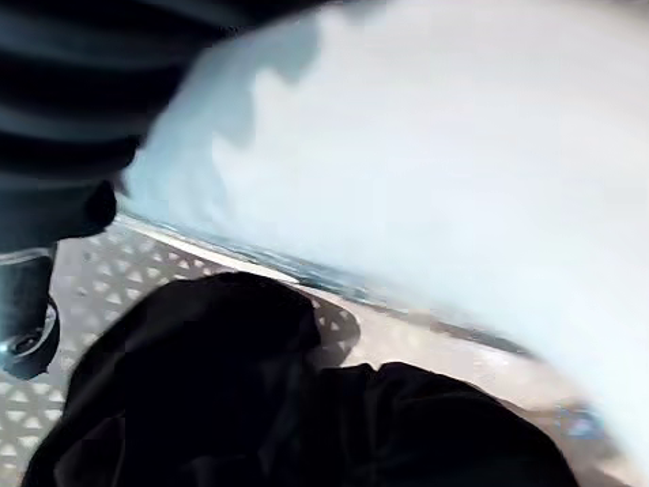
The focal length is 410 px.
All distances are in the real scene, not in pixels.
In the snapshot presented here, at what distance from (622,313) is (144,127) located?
0.083 m

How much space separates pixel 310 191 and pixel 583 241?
0.149ft

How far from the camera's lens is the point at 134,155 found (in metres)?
0.075

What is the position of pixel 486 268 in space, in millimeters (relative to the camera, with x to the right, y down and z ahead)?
(30, 5, 79)

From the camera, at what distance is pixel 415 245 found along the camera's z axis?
82 mm

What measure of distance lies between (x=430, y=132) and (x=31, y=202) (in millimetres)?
92

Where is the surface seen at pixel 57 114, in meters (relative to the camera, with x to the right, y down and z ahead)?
(-0.044, -0.021, 0.065)

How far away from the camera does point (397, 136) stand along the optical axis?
0.242ft

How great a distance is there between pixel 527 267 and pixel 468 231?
11mm

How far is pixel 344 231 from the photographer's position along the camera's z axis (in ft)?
0.274

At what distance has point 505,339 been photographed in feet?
0.270

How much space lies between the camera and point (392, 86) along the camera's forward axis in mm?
71

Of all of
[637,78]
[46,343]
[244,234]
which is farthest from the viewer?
[46,343]

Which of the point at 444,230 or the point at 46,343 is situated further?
the point at 46,343

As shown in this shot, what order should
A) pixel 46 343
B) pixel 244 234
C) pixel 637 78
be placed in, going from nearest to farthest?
pixel 637 78 < pixel 244 234 < pixel 46 343

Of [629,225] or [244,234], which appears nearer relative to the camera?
[629,225]

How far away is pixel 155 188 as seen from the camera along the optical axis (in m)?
0.083

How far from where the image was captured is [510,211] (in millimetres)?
71

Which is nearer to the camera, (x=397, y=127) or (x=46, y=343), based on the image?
(x=397, y=127)

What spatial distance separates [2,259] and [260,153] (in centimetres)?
7.8

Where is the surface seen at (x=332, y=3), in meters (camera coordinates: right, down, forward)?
(0.001, -0.037, 0.064)

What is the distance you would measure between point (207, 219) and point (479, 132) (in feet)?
0.182

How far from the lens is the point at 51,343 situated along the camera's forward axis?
0.615ft
